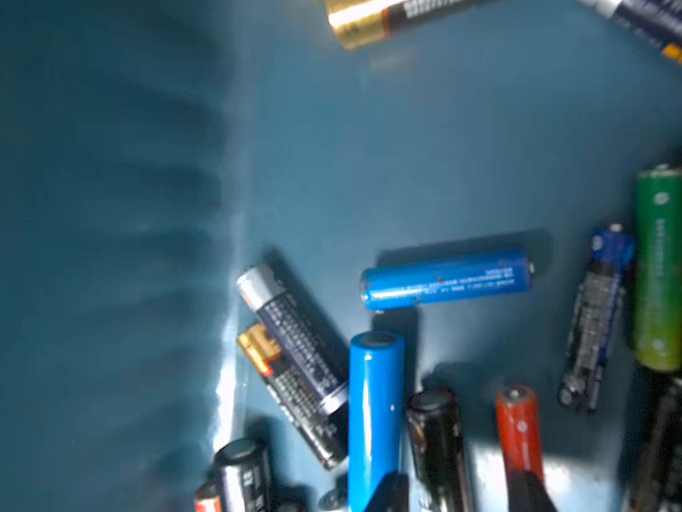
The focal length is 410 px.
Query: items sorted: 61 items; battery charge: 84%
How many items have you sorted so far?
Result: I have sorted 61 items so far.
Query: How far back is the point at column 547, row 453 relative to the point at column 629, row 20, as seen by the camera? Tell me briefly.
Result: Something like 24 mm.
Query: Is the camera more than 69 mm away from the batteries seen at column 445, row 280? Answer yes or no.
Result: yes
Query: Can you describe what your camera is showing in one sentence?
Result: I see loose batteries in various colours, including blue, red, green and black, scattered in a blue container, with the tips of my gripper at the bottom edge.
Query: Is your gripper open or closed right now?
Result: My gripper looks open, with a gap between its two dark fingertips.
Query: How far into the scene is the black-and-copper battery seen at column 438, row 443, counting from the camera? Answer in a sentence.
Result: It's about 98 mm away.
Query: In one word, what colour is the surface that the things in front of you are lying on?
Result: Blue
